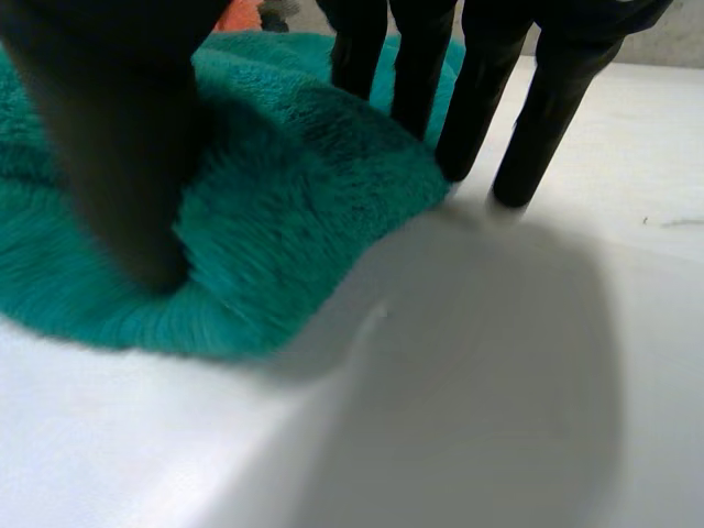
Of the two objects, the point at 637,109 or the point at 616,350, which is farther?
the point at 637,109

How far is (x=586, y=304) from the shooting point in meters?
0.128

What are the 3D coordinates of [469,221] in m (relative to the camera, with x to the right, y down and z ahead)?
(0.047, -0.015, 0.169)

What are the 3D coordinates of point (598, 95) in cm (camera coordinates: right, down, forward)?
(20.4, -13.5, 35.0)

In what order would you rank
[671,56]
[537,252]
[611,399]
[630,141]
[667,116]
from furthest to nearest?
[671,56]
[667,116]
[630,141]
[537,252]
[611,399]

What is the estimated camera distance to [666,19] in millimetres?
518

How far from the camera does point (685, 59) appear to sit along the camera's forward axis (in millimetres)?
524

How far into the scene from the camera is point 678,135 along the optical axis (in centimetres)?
25.7

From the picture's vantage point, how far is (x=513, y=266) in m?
0.144

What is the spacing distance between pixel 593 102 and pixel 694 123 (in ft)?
0.226

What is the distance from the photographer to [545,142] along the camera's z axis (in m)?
0.119

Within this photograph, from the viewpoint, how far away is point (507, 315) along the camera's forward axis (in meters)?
0.128

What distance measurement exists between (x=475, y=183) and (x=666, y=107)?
22.6 cm

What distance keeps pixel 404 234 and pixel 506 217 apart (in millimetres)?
43

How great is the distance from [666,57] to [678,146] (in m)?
0.408

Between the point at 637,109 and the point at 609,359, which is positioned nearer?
the point at 609,359

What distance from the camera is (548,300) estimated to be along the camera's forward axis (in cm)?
13.1
